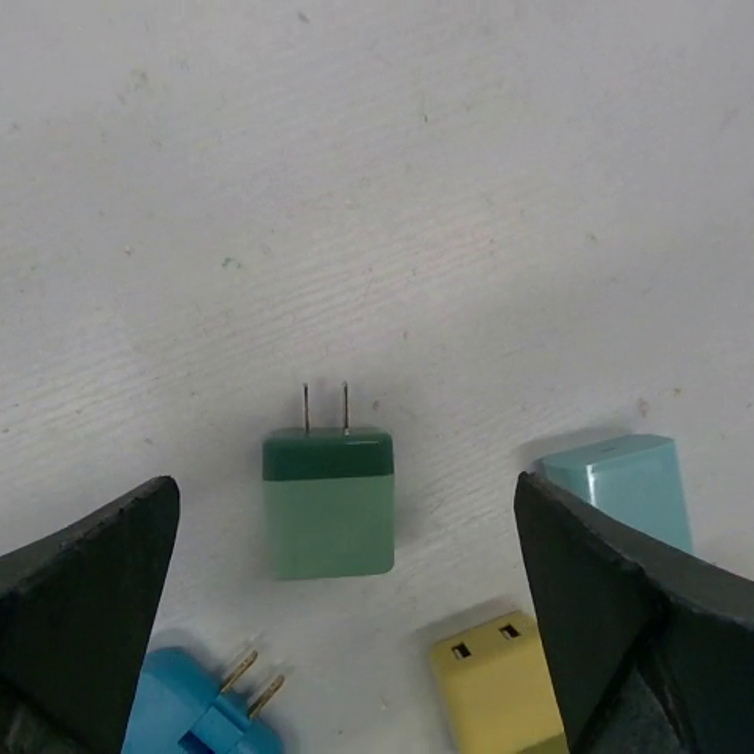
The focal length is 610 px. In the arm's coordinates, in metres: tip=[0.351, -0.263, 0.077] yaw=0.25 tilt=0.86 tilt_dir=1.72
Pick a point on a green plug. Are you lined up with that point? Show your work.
Green plug: pixel (329, 478)
Going straight down, the gripper lands at: (339, 464)
Error right in the image ≈ -0.003 m
Error up in the image ≈ -0.004 m
Image right, in the arm's axes = (cos(yaw), sin(yaw)) = (cos(0.25), sin(0.25)) = (0.969, 0.247)
Image up, in the arm's axes = (-sin(yaw), cos(yaw)) = (-0.247, 0.969)
Move = error right × image right + error up × image up = -0.003 × (0.969, 0.247) + (-0.004) × (-0.247, 0.969) = (-0.002, -0.005) m
New position = tip + move = (0.351, -0.263) + (-0.002, -0.005) = (0.349, -0.268) m
Length of the move = √((-0.002)² + (-0.005)²) = 0.005 m
Lined up (within 0.02 m)? 0.005 < 0.02, so yes
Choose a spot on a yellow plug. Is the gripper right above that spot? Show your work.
Yellow plug: pixel (492, 674)
Going straight down, the gripper lands at: (339, 464)
Error right in the image ≈ 0.050 m
Error up in the image ≈ -0.068 m
Image right, in the arm's axes = (cos(yaw), sin(yaw)) = (cos(0.25), sin(0.25)) = (0.969, 0.247)
Image up, in the arm's axes = (-sin(yaw), cos(yaw)) = (-0.247, 0.969)
Move = error right × image right + error up × image up = 0.050 × (0.969, 0.247) + (-0.068) × (-0.247, 0.969) = (0.065, -0.054) m
New position = tip + move = (0.351, -0.263) + (0.065, -0.054) = (0.416, -0.317) m
Length of the move = √(0.065² + (-0.054)²) = 0.085 m
Lined up (within 0.02 m)? 0.085 ≥ 0.02, so no
